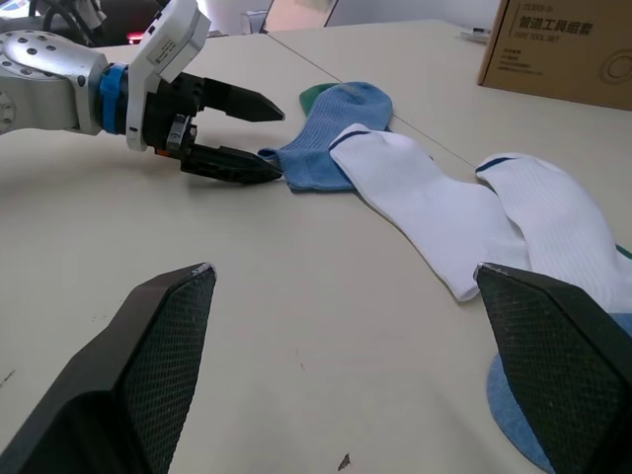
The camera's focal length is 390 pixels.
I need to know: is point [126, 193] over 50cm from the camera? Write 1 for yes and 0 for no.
0

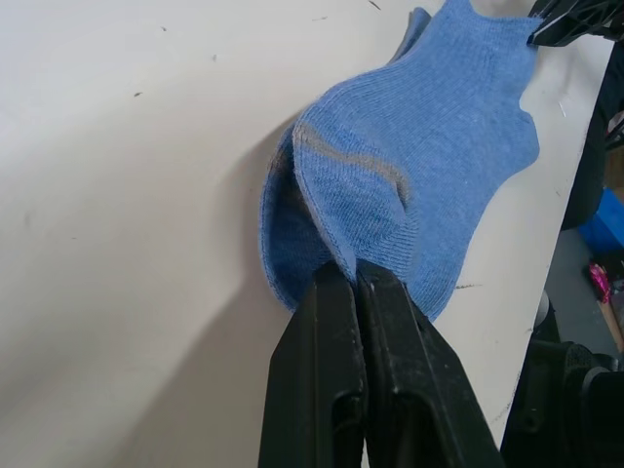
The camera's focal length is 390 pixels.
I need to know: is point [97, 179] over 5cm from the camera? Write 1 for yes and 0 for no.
1

